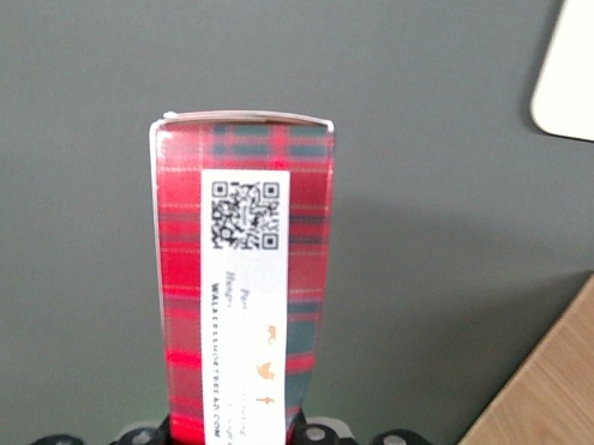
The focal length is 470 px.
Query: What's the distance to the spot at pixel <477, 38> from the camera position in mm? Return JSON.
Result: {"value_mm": 523}
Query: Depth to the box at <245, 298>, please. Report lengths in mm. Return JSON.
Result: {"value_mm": 105}
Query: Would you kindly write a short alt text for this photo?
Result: A tartan-patterned package with a white printed strip stands out against a plain grey surface.
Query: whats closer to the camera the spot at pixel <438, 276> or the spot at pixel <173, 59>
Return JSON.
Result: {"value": "spot at pixel <173, 59>"}
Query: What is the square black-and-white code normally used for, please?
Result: Scanning to open a link or information
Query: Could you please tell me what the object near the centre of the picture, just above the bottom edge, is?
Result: It is a red tartan box with a white label on its side.
